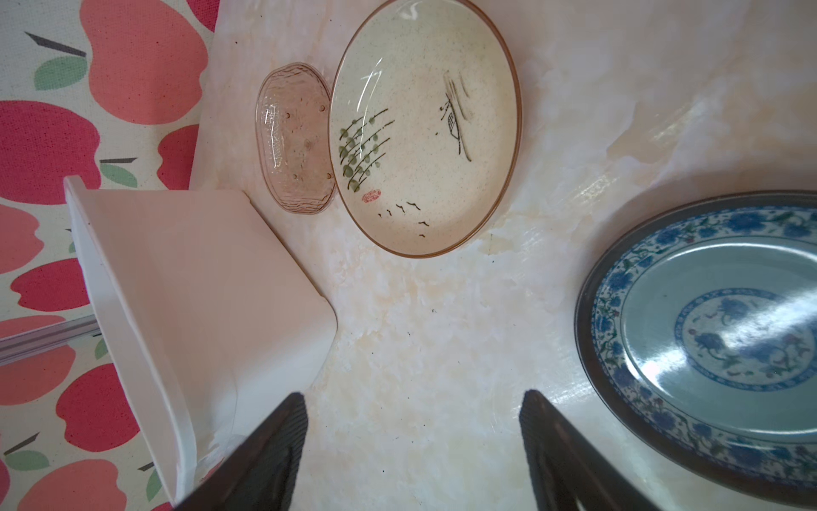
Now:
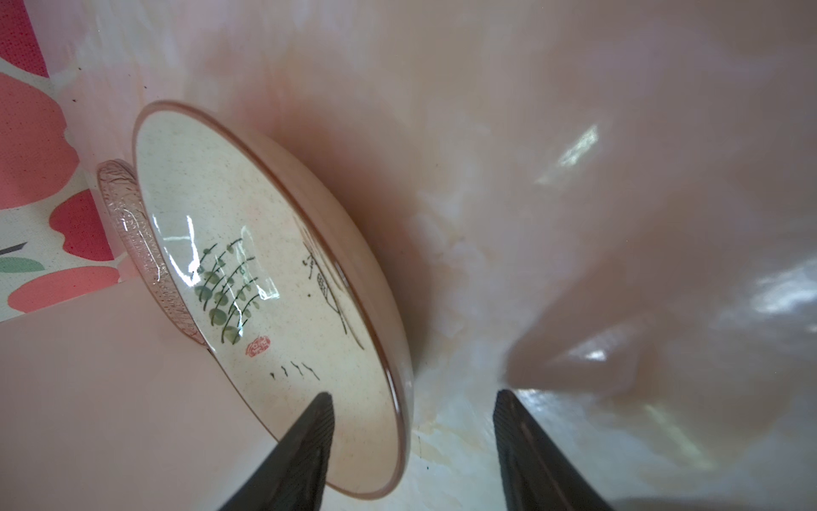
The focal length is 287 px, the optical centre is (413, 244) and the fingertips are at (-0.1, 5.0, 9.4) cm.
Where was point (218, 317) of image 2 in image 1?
[348, 171]
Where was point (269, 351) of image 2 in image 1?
[379, 199]
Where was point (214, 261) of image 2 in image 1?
[356, 130]
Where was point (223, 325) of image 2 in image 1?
[350, 178]
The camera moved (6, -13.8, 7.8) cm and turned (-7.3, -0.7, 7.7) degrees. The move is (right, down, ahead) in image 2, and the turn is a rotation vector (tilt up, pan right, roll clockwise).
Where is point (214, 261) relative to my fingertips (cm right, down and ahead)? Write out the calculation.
In image 1: (356, 130)
Lens distortion: small
Without the rotation = (356, 130) rotated by (7.3, 0.7, -7.7) degrees = (338, 95)
Parallax in y = 95 - 261 = -166 px
Pixels from centre = 95 - 244 = -149 px
Depth = (focal length * move down - pixels from centre * move ahead) / parallax = (287 * (-13.8) - (-149) * 7.8) / (-166) = (-3960.6 - (-1162.2)) / (-166) = -2798.4 / (-166) = 16.9 cm
Right of the camera = (x - centre x) * depth / focal length = (214 - 413) * 16.9 / 287 = -11.7 cm
Down from the camera = (y - centre y) * depth / focal length = (261 - 244) * 16.9 / 287 = 1.0 cm
From the fingertips = (right, down, depth) - fingertips = (-11.7, 1.0, 16.9) - (-0.1, 5.0, 9.4) = (-11.6, -4.0, 7.5) cm
Between the fingers? no
